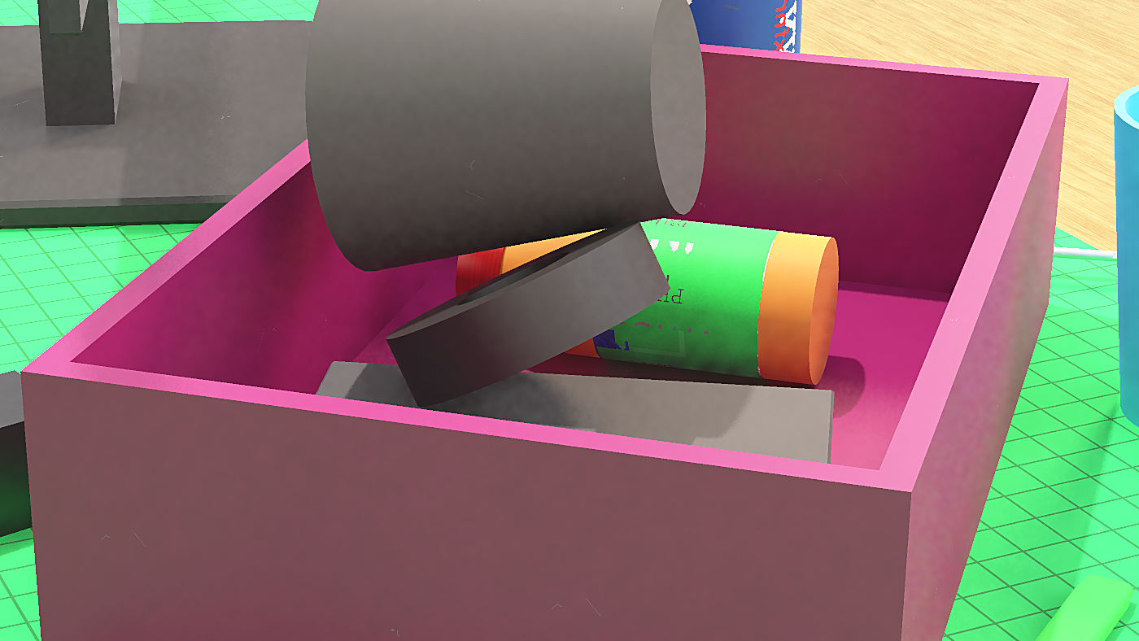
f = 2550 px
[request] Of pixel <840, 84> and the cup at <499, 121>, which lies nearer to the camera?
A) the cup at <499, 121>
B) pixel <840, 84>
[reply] A
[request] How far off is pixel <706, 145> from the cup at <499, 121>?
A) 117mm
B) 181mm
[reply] B
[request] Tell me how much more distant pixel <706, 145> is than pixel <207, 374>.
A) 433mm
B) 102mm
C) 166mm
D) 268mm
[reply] C
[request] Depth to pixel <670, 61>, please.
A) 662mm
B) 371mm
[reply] A
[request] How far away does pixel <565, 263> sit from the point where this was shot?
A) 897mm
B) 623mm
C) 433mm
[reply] B
